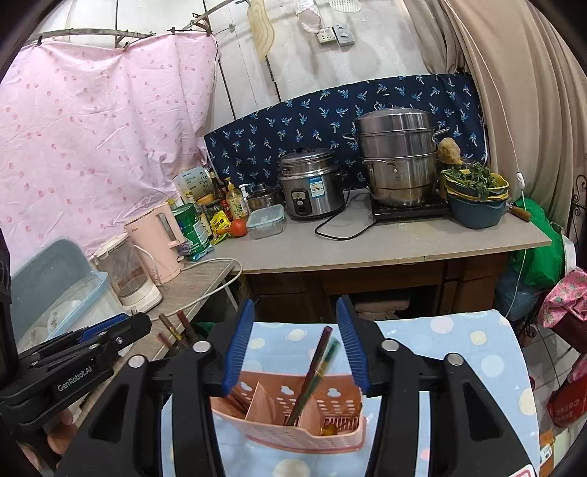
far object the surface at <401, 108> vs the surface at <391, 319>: The surface at <391, 319>.
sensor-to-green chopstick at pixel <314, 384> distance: 20.9 centimetres.
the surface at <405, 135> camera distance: 57.6 centimetres.
